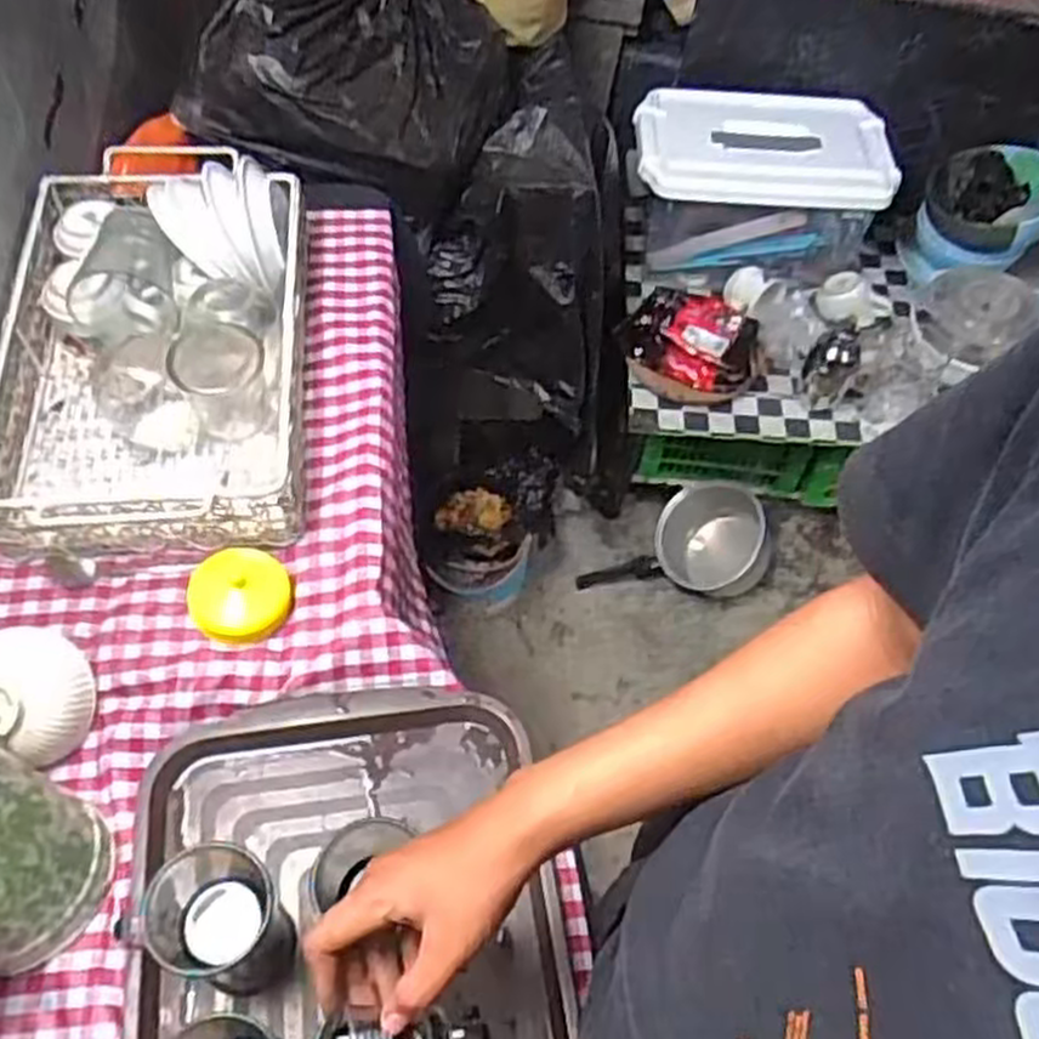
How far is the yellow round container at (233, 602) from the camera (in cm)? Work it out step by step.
Edges: (185, 596), (294, 596)
Physical size ≈ 9.0 cm
Apparent size = 294 - 185 = 109 px
Focal length ≈ 940 px
Depth = focal length × physical size / apparent size = 940 × 9.0 / 109 = 77.6 cm
